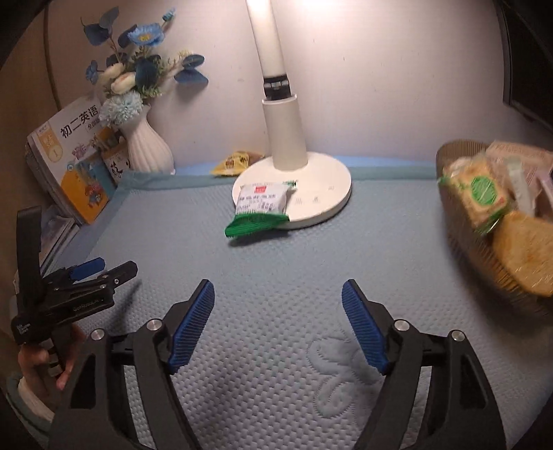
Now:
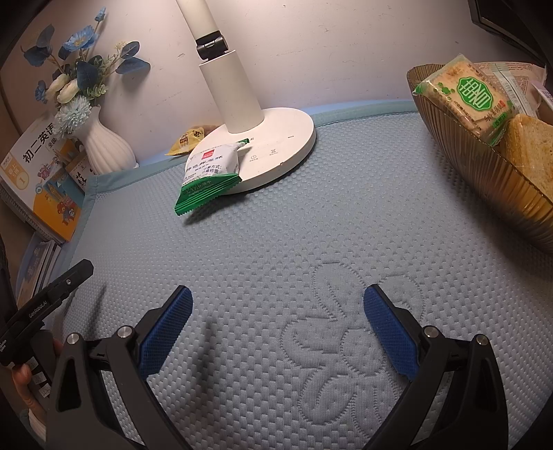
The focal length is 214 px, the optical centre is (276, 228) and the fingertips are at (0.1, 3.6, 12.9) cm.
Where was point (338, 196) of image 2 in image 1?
[363, 247]
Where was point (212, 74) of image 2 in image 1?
[273, 114]
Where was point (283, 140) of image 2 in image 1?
[324, 190]
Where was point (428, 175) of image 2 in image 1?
[435, 241]
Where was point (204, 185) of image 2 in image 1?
[258, 218]
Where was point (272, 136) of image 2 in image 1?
[316, 184]
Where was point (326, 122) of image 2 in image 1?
[362, 177]
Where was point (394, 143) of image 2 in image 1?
[415, 209]
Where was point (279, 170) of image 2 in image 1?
[318, 217]
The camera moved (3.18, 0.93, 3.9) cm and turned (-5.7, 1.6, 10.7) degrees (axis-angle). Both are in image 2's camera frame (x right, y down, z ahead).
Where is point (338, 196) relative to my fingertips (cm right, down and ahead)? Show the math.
Same point in image 1: (363, 247)
Lens distortion: too large to triangulate
Depth by eye ≈ 16.0 cm
Right of the camera ≈ 4.8 cm
Down from the camera ≈ -2.5 cm
Offset = (right, down, depth) - fingertips = (4.8, -2.5, 16.0) - (0.1, 3.6, 12.9) = (4.7, -6.1, 3.1) cm
Would the fingertips close on that exact spot? no
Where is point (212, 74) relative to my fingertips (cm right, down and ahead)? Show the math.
Same point in image 1: (273, 114)
Lens distortion: too large to triangulate
Depth by eye ≈ 17.9 cm
Right of the camera ≈ -7.0 cm
Down from the camera ≈ -16.6 cm
Offset = (right, down, depth) - fingertips = (-7.0, -16.6, 17.9) - (0.1, 3.6, 12.9) = (-7.1, -20.2, 5.0) cm
Would the fingertips close on that exact spot? no
